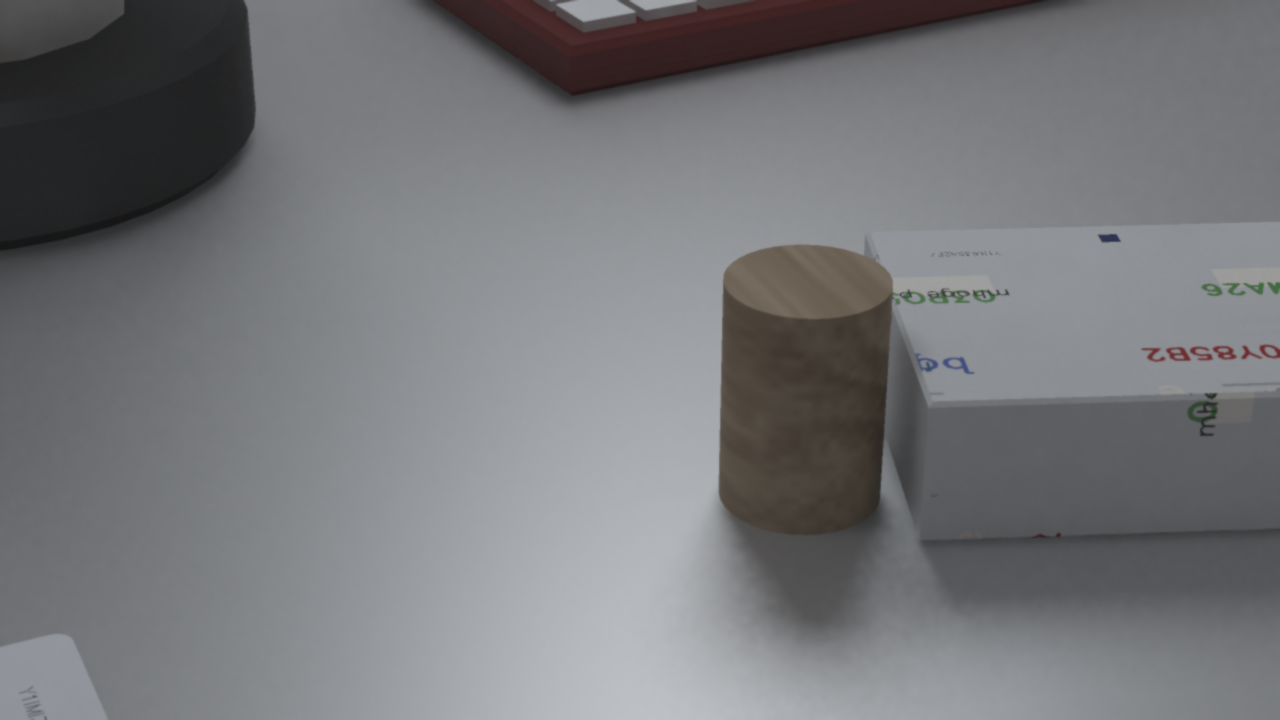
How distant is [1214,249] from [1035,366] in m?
0.066

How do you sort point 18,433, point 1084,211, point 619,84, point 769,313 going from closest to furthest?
point 769,313 → point 18,433 → point 1084,211 → point 619,84

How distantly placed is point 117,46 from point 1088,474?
25.8 centimetres

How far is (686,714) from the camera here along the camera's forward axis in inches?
14.21

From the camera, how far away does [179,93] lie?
0.524 metres

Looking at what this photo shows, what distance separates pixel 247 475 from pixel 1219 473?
179 millimetres

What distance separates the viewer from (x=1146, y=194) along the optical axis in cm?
54.3

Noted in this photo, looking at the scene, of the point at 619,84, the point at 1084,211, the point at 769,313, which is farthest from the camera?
the point at 619,84

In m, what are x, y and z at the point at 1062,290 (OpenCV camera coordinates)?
(0.081, -0.013, 0.431)

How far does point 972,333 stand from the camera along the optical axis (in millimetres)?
416

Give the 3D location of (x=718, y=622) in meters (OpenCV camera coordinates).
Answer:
(0.013, 0.045, 0.384)

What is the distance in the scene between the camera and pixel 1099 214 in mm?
533

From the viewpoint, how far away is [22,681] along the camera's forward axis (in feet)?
1.204

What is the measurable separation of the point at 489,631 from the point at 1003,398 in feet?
0.320

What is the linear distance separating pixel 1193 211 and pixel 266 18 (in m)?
0.274

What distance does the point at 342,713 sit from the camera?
0.361 metres

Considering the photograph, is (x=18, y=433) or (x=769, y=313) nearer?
(x=769, y=313)

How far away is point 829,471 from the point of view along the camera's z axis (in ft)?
1.320

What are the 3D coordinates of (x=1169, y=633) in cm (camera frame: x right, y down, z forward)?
(8.9, 4.6, 38.1)

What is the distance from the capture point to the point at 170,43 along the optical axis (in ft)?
1.747

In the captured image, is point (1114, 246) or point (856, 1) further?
point (856, 1)

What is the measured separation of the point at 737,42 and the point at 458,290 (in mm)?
155
